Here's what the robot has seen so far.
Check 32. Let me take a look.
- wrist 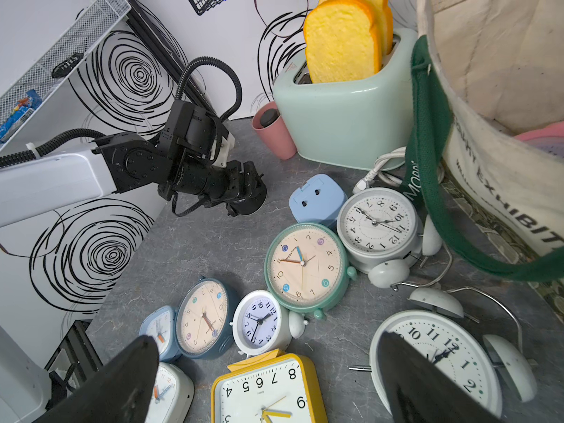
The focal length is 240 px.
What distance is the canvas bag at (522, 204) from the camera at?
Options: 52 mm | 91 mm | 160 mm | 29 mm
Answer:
160 mm
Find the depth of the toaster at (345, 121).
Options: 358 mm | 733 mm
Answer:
358 mm
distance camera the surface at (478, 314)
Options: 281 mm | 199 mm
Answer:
281 mm
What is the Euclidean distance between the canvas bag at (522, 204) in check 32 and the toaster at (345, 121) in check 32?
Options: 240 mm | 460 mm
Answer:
240 mm
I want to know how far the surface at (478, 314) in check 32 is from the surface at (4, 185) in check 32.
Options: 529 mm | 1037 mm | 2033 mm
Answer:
529 mm
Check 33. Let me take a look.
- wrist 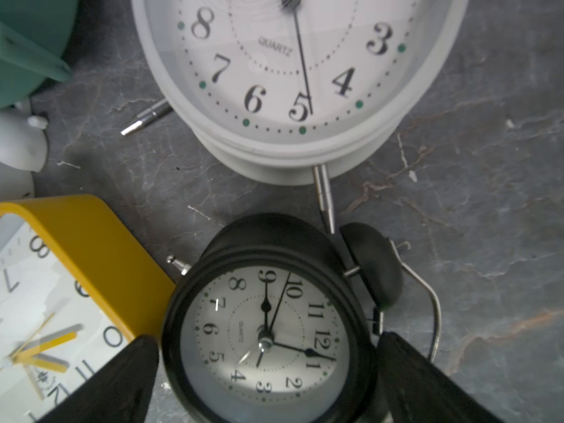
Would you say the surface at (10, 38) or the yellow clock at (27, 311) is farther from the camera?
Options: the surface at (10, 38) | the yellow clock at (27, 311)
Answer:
the yellow clock at (27, 311)
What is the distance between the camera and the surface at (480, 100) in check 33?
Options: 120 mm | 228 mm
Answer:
120 mm
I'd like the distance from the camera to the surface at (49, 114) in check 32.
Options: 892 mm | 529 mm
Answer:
529 mm
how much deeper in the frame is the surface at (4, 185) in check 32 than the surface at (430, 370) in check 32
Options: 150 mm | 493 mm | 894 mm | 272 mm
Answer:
150 mm
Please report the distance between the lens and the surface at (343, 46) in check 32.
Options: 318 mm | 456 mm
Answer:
318 mm
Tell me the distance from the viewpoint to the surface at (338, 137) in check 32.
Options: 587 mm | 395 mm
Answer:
395 mm
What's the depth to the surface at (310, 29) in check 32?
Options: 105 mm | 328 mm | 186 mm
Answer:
328 mm
